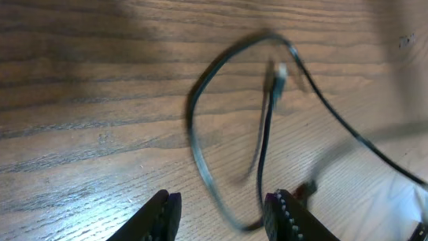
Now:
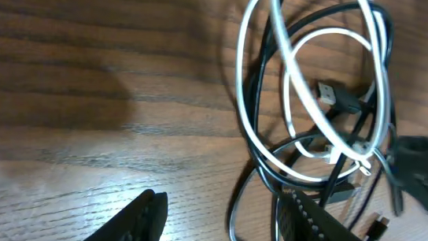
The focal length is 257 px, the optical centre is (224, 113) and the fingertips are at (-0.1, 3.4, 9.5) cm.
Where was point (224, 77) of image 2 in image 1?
[108, 93]
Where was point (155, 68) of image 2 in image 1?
[20, 101]
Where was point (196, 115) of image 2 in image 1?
[86, 137]
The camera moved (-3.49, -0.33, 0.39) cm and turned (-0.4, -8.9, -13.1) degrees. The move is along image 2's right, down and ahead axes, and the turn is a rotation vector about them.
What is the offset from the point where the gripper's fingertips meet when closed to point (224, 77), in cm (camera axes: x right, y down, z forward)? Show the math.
Same point in image 1: (108, 93)
Lens distortion: small
Corrected for the turn = (108, 93) rotated by (0.4, 8.9, 13.1) degrees = (160, 72)
Shift in x = 160 - 224 = -64 px
Pixels from centre = 160 - 224 = -64 px
Depth = (focal length × move right - pixels from centre × move ahead) / shift = (257 × (-3.49) - (-64) × 0.39) / (-64) = (-896.93 - (-24.96)) / (-64) = -871.97 / (-64) = 13.6 cm
Right of the camera = (x - centre x) × depth / focal length = (224 - 224) × 13.6 / 257 = 0.0 cm
Down from the camera = (y - centre y) × depth / focal length = (77 - 113) × 13.6 / 257 = -1.9 cm
From the fingertips = (right, down, depth) - fingertips = (0.0, -1.9, 13.6) - (-0.1, 3.4, 9.5) = (0.1, -5.3, 4.1) cm
Would the fingertips close on that exact spot? no
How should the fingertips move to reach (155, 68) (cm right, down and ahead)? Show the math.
Same point in image 1: (20, 101)
Lens distortion: small
Corrected for the turn = (20, 101) rotated by (0.4, 8.9, 13.1) degrees = (85, 63)
Shift in x = 85 - 155 = -70 px
Pixels from centre = 85 - 224 = -139 px
Depth = (focal length × move right - pixels from centre × move ahead) / shift = (257 × (-3.49) - (-139) × 0.39) / (-70) = (-896.93 - (-54.21)) / (-70) = -842.72 / (-70) = 12.0 cm
Right of the camera = (x - centre x) × depth / focal length = (155 - 224) × 12.0 / 257 = -3.2 cm
Down from the camera = (y - centre y) × depth / focal length = (68 - 113) × 12.0 / 257 = -2.1 cm
From the fingertips = (right, down, depth) - fingertips = (-3.2, -2.1, 12.0) - (-0.1, 3.4, 9.5) = (-3.1, -5.5, 2.5) cm
Would the fingertips close on that exact spot? no
